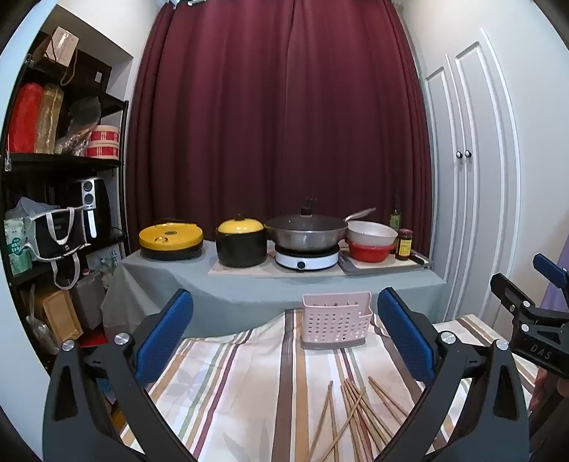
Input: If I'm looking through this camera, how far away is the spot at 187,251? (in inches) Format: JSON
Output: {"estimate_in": 32.8}
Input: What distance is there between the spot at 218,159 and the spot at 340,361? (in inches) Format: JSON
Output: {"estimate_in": 44.1}
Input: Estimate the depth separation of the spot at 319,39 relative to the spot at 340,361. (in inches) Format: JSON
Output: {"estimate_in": 17.4}
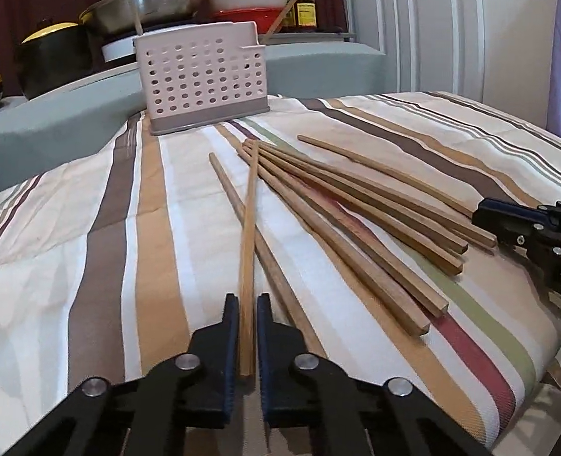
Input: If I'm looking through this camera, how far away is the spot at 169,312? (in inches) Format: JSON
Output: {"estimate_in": 5.1}
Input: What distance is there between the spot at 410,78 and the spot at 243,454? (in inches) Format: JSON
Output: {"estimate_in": 42.1}
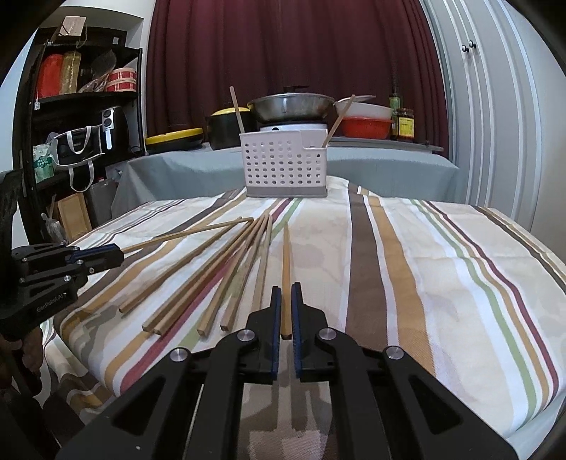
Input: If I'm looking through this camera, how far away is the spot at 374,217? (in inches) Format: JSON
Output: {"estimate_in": 12.9}
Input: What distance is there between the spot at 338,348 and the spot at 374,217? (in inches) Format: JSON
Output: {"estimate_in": 11.9}
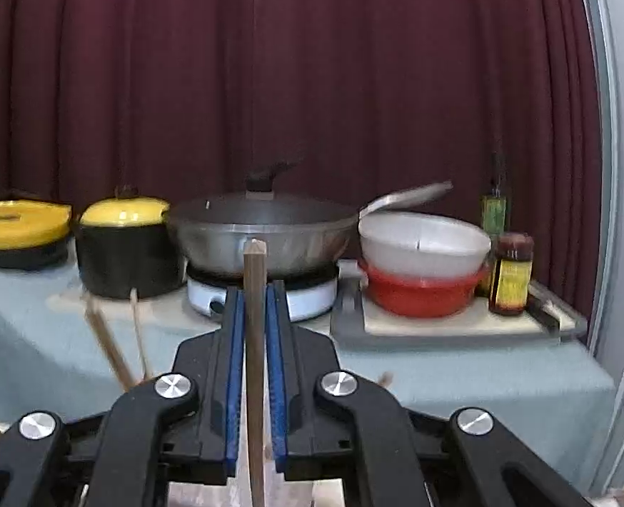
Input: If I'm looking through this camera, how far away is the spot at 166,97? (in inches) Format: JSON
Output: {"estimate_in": 40.3}
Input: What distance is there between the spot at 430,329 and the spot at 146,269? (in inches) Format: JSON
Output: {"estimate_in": 19.1}
